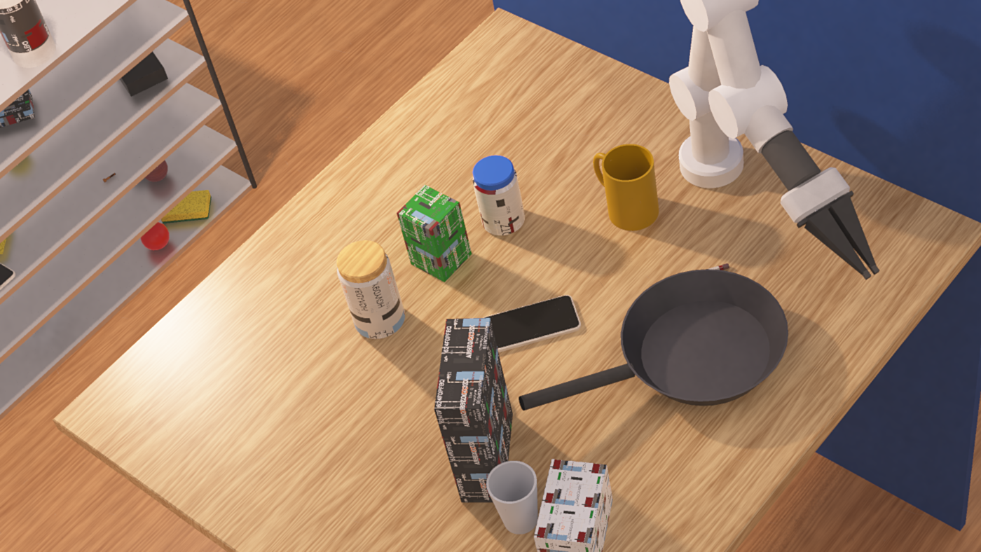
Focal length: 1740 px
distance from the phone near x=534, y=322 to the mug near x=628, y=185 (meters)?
approx. 0.25 metres

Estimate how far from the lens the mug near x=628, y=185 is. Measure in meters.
approx. 2.63 metres

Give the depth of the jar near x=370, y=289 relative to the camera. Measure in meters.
approx. 2.55 metres

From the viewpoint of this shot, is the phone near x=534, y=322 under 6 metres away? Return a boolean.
true

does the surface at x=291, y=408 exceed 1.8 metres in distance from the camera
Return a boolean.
true

